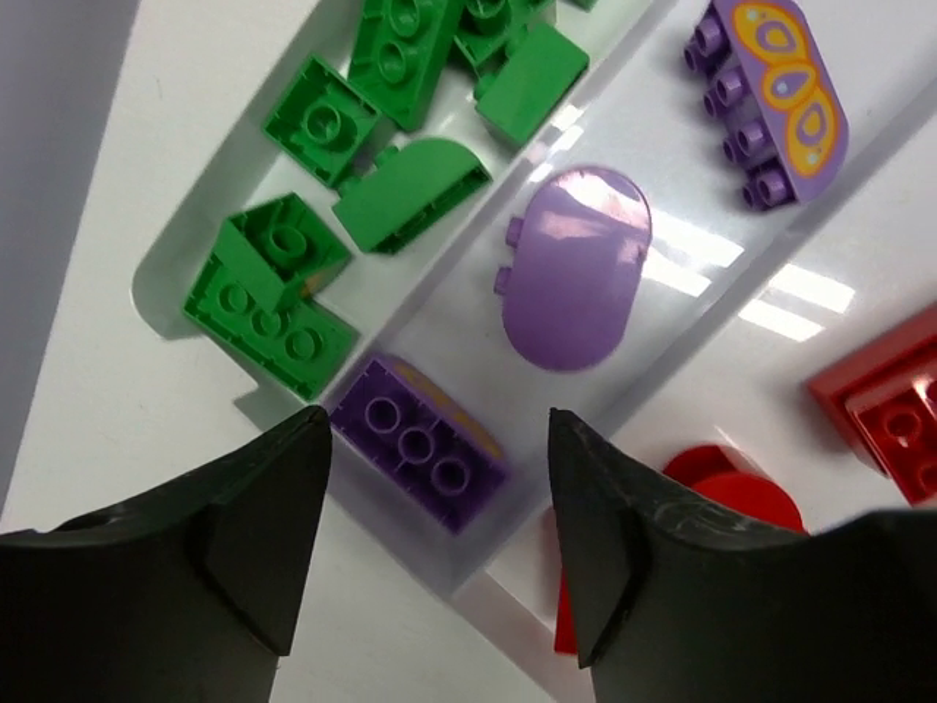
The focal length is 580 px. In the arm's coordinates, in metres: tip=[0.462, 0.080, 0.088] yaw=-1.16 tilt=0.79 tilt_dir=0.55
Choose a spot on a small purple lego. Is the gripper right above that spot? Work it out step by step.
Small purple lego: pixel (756, 51)
Where the gripper would land: (469, 383)
Offset right in the image ≈ 0.084 m
Offset up in the image ≈ 0.101 m
Image right, in the arm's axes = (cos(yaw), sin(yaw)) = (cos(-1.16), sin(-1.16)) = (0.399, -0.917)
Image up, in the arm's axes = (-sin(yaw), cos(yaw)) = (0.917, 0.399)
Move = offset right · image right + offset up · image up = 0.084 · (0.399, -0.917) + 0.101 · (0.917, 0.399) = (0.126, -0.037) m
New position = tip + move = (0.462, 0.080) + (0.126, -0.037) = (0.588, 0.043) m
Distance to move = √(0.126² + (-0.037)²) = 0.131 m
Lined up (within 0.02 m)? 0.131 ≥ 0.02, so no
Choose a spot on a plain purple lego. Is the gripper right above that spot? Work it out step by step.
Plain purple lego: pixel (580, 240)
Where the gripper would land: (469, 383)
Offset right in the image ≈ 0.038 m
Offset up in the image ≈ 0.049 m
Image right, in the arm's axes = (cos(yaw), sin(yaw)) = (cos(-1.16), sin(-1.16)) = (0.399, -0.917)
Image up, in the arm's axes = (-sin(yaw), cos(yaw)) = (0.917, 0.399)
Move = offset right · image right + offset up · image up = 0.038 · (0.399, -0.917) + 0.049 · (0.917, 0.399) = (0.060, -0.015) m
New position = tip + move = (0.462, 0.080) + (0.060, -0.015) = (0.522, 0.065) m
Distance to move = √(0.060² + (-0.015)²) = 0.062 m
Lined up (within 0.02 m)? 0.062 ≥ 0.02, so no
